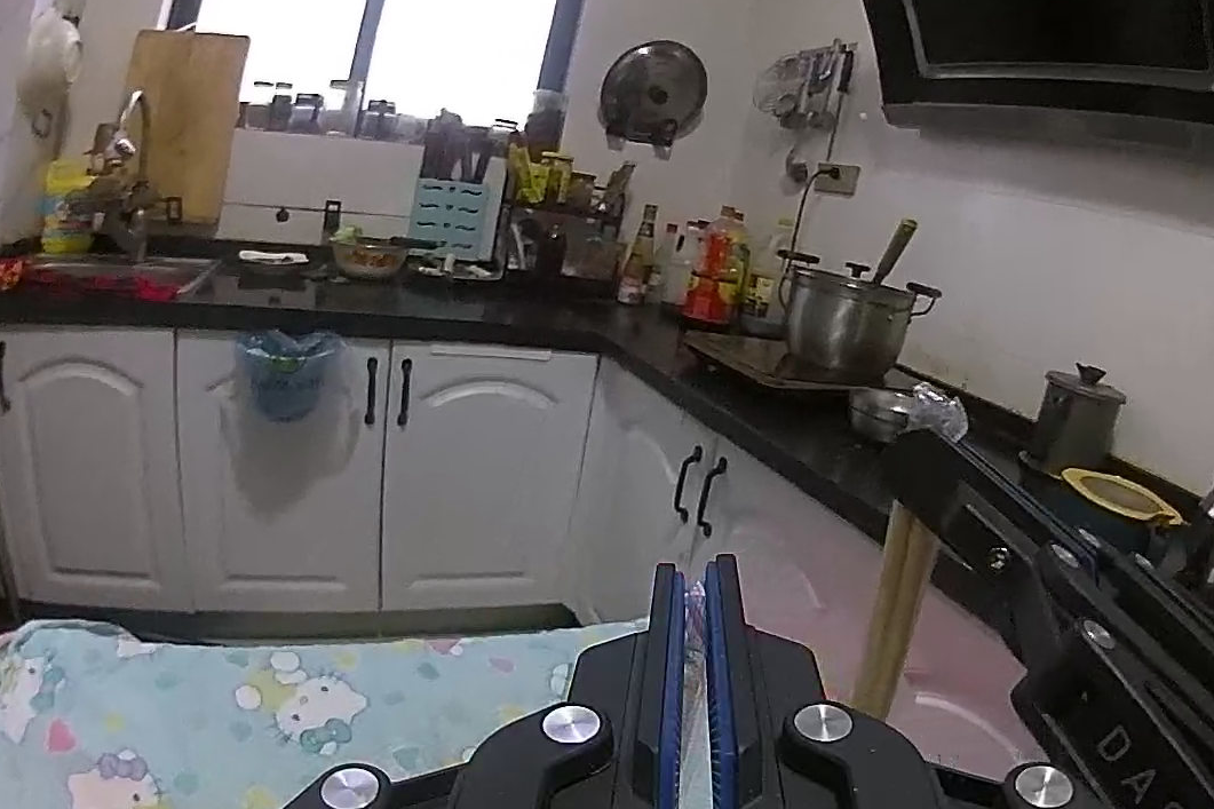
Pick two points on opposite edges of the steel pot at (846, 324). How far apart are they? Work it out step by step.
Real size ≈ 21.8 cm
Opposite edges: (784, 300), (906, 338)
Size in the image = √((906 - 784)² + (338 - 300)²) = 128 px
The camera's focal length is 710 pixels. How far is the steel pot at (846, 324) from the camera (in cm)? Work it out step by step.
Distance from the camera = focal length × real size / size in the image = 710 × 21.8 / 128 = 120.9 cm
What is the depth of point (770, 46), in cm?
183.7
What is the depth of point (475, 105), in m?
1.69
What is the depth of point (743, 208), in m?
1.91
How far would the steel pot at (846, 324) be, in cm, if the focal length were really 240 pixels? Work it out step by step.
Distance from the camera = focal length × real size / size in the image = 240 × 21.8 / 128 = 40.9 cm
